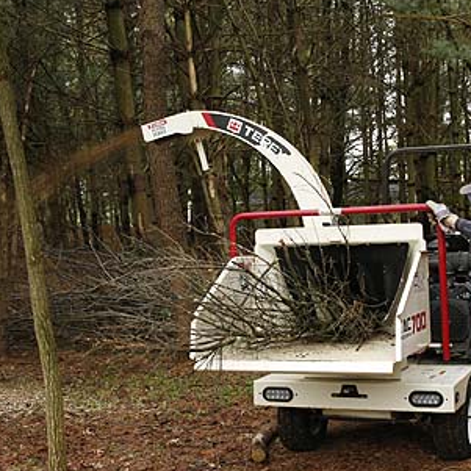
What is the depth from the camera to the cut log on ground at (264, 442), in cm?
554.3
